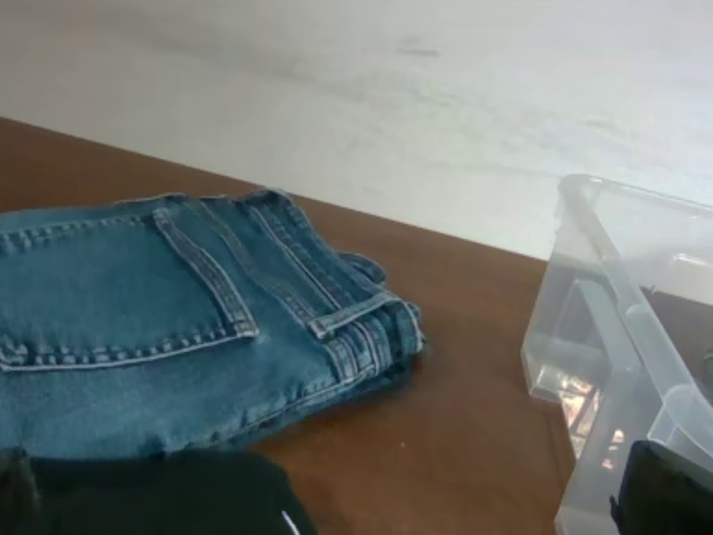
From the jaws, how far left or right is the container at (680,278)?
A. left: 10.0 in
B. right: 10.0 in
B

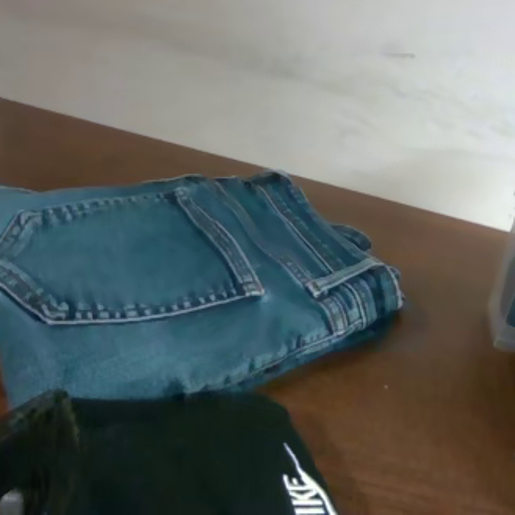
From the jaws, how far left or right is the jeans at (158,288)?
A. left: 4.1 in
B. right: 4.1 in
A

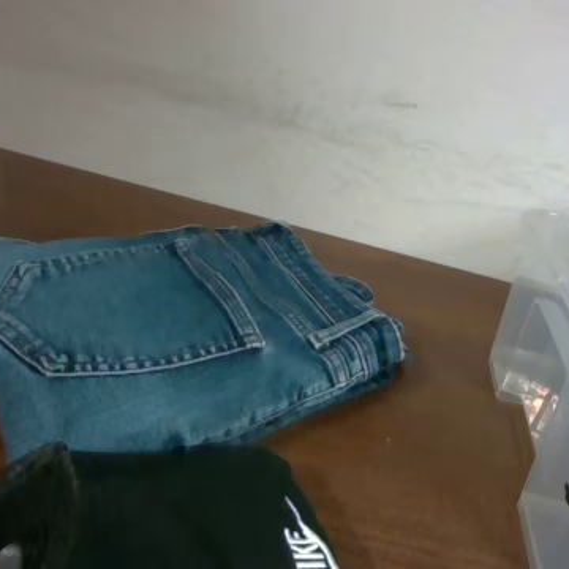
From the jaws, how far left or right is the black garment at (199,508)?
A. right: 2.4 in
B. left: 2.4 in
B

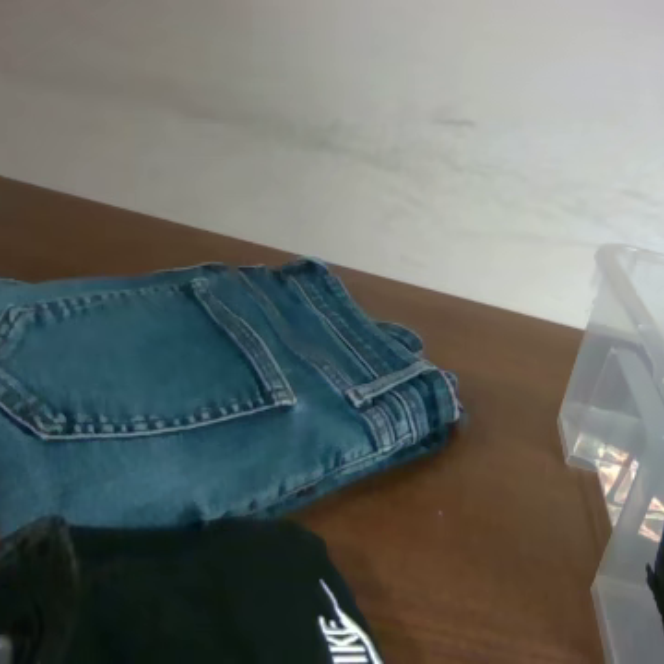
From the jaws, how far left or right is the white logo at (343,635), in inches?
Left: 0.4 in

